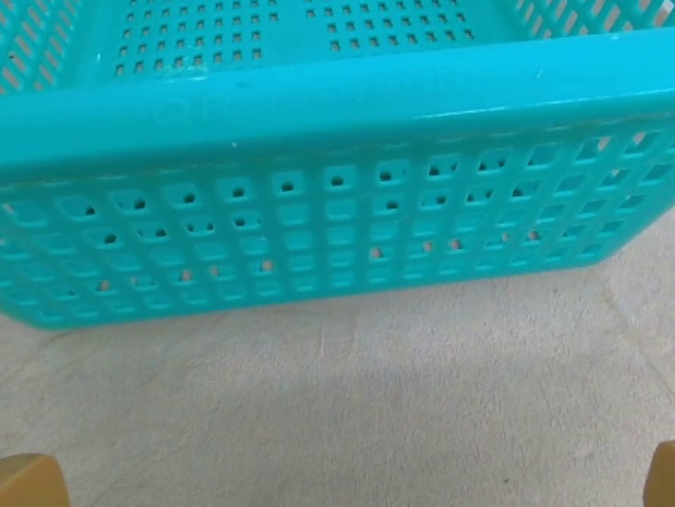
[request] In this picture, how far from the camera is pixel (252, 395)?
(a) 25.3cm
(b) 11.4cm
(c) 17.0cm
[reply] c
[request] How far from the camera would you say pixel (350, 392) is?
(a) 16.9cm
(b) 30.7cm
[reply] a
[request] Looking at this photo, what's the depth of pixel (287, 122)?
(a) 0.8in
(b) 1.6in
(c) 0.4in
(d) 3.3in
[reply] d
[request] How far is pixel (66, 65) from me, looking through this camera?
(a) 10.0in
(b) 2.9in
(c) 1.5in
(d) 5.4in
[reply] a
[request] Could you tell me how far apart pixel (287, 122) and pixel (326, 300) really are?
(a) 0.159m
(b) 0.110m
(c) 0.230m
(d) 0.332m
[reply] b
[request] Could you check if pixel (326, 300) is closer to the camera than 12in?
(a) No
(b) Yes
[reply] b
